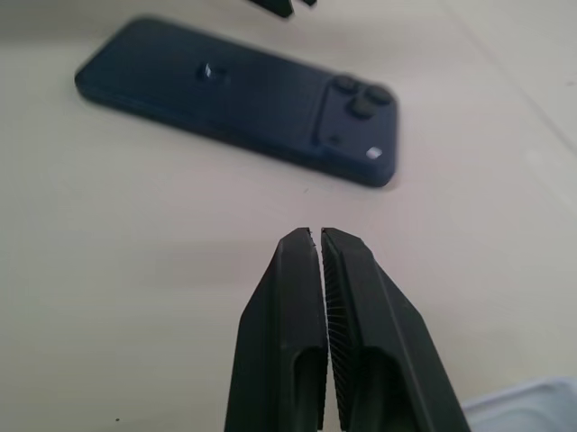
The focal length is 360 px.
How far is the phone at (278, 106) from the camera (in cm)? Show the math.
Real span ~ 15.9 cm
Endpoints: (98, 52), (395, 141)
Apparent span = sqrt((395 - 98)**2 + (141 - 52)**2) = 310 px
Distance from the camera = focal length * real span / apparent span = 360 * 15.9 / 310 = 18.5 cm
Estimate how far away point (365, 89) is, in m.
0.204
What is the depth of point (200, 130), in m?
0.170
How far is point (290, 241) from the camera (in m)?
0.084
